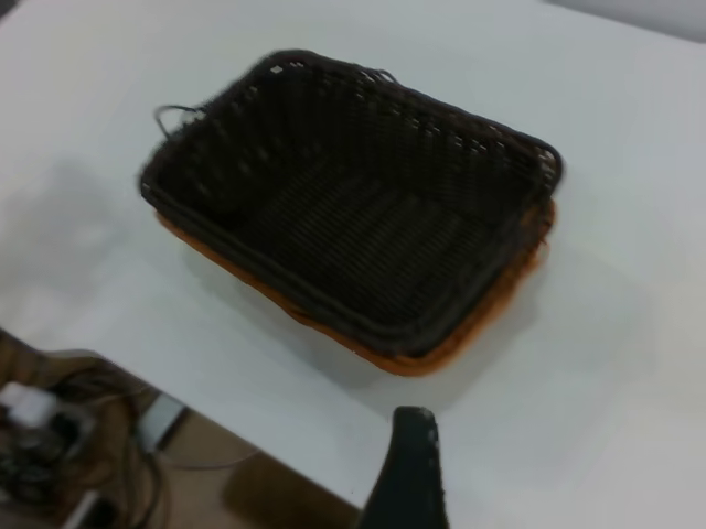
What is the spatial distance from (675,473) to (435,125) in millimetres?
332

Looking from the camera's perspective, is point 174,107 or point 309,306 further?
point 174,107

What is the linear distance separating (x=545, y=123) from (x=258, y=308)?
33.8 centimetres

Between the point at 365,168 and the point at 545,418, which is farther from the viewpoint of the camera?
the point at 365,168

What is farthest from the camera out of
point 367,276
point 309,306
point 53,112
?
point 53,112

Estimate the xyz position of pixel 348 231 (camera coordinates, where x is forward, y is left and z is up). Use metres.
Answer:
(0.635, -0.001, 0.037)

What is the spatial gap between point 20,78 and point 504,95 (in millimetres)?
580

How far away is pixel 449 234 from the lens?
2.017 feet

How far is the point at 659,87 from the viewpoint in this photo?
2.218ft

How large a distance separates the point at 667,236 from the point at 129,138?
55.7 centimetres

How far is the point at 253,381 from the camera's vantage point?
0.582 m

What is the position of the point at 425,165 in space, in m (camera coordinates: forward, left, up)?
(0.614, -0.072, 0.096)

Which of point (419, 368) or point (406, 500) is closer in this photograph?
point (406, 500)

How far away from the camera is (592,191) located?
0.628 metres

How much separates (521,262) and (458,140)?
0.121 meters

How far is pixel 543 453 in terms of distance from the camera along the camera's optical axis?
1.697 feet

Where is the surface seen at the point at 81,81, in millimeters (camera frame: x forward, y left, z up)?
(808, 317, 227)

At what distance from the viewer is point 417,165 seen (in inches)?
24.41

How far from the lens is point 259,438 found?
55.6 cm

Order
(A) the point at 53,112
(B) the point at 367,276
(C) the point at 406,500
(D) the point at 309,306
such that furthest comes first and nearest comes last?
(A) the point at 53,112 > (B) the point at 367,276 > (D) the point at 309,306 > (C) the point at 406,500

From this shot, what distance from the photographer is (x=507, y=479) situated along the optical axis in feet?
1.677

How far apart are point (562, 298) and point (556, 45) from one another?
30.5 cm

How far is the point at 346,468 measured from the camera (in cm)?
53.3
